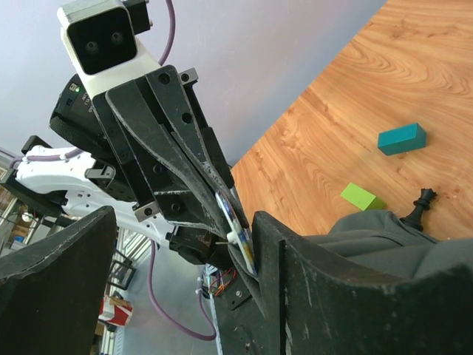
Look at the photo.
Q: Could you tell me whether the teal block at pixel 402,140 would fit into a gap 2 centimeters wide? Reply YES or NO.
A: NO
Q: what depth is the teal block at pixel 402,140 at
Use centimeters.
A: around 41.4 centimeters
